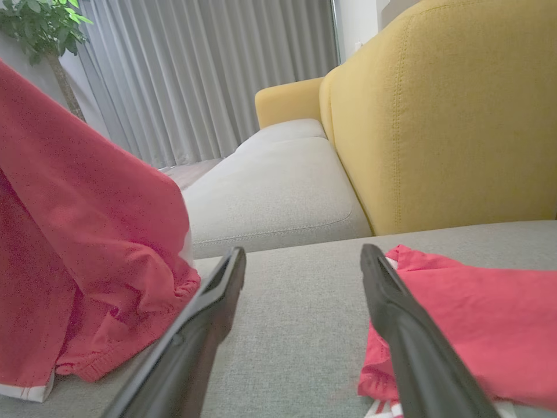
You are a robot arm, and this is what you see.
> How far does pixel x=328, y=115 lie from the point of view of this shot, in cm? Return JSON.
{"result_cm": 162.1}
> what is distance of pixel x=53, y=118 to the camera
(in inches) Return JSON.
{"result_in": 9.7}
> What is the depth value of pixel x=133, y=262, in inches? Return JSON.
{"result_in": 10.3}
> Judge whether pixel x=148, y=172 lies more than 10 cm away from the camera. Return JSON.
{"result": true}
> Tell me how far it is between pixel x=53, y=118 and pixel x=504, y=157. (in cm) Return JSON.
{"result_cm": 56.2}
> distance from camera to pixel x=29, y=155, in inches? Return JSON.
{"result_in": 9.3}
